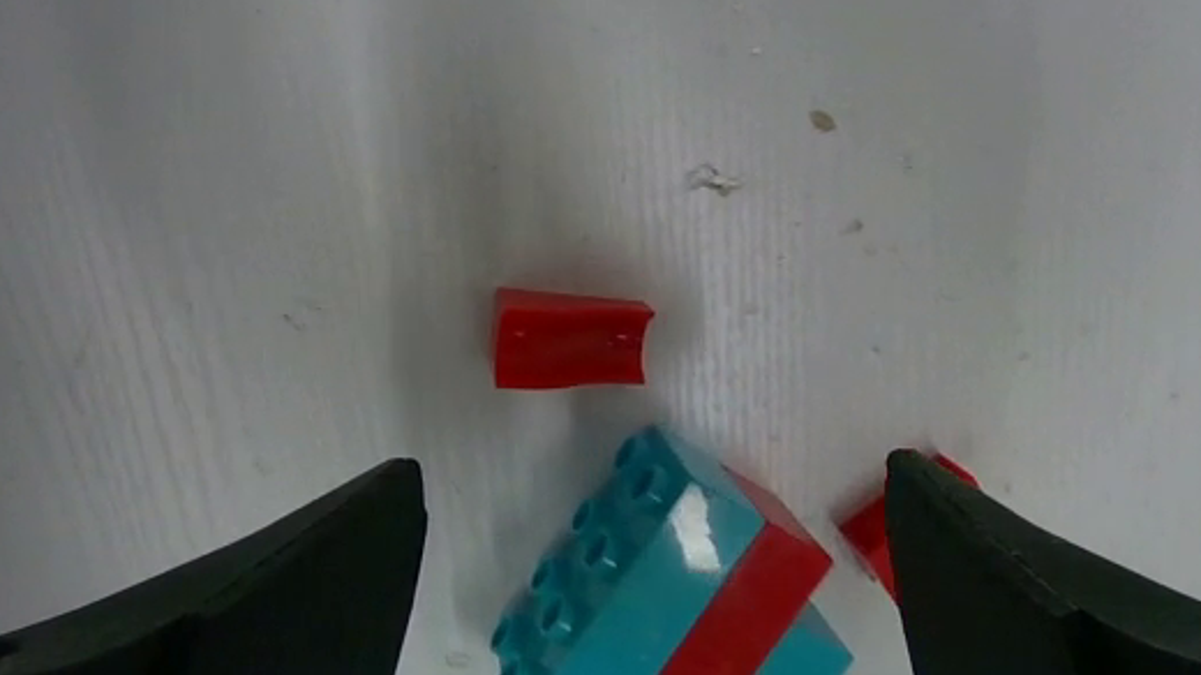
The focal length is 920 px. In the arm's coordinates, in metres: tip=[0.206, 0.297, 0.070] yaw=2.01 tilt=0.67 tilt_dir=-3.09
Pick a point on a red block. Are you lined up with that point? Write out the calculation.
Red block: at (555, 340)
Spot straight below the gripper: (594, 390)
Error right in the picture: about -0.010 m
Error up in the picture: about 0.015 m
Picture right, in the arm's axes = (cos(yaw), sin(yaw)) = (cos(2.01), sin(2.01)) = (-0.425, 0.905)
Picture up, in the arm's axes = (-sin(yaw), cos(yaw)) = (-0.905, -0.425)
Move = error right * picture right + error up * picture up = -0.010 * (-0.425, 0.905) + 0.015 * (-0.905, -0.425) = (-0.009, -0.015) m
New position = tip + move = (0.206, 0.297) + (-0.009, -0.015) = (0.197, 0.282) m
Length of the move = sqrt((-0.009)^2 + (-0.015)^2) = 0.017 m
Lined up (within 0.02 m)? 0.017 < 0.02, so yes
